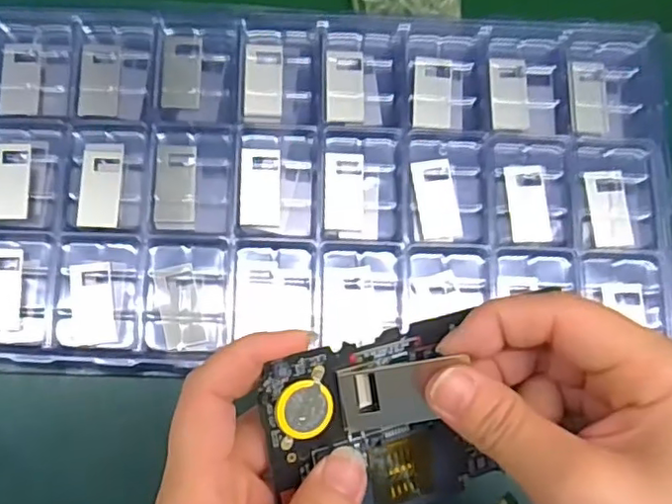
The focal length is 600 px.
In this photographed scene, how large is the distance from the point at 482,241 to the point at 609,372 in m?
0.168

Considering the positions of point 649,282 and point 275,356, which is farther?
point 649,282

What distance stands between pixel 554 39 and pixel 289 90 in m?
0.156

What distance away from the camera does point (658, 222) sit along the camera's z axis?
0.361 m

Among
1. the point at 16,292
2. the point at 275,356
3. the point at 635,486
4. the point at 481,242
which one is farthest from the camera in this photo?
the point at 481,242

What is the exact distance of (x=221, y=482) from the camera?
0.588 ft

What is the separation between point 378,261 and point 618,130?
16.3 cm

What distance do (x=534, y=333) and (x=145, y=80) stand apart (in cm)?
25.8

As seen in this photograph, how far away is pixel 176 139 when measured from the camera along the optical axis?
1.093 ft

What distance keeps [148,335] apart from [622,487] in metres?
0.222

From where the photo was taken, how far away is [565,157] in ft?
1.174

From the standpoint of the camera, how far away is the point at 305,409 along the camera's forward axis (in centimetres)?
19.8

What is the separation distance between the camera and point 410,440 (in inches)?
8.62

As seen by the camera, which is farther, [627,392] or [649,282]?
[649,282]

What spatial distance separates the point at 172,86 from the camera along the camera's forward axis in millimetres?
341

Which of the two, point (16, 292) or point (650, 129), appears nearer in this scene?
point (16, 292)

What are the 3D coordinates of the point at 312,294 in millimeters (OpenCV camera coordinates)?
(-14, 23, 325)

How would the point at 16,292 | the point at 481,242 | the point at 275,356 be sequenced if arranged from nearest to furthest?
the point at 275,356
the point at 16,292
the point at 481,242

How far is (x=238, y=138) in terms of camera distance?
331mm

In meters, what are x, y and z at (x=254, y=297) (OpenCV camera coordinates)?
(-0.045, 0.025, 0.320)

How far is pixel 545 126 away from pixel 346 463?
25.4cm

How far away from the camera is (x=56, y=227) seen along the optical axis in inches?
12.16

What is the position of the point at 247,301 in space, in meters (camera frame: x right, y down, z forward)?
(-0.049, 0.027, 0.319)
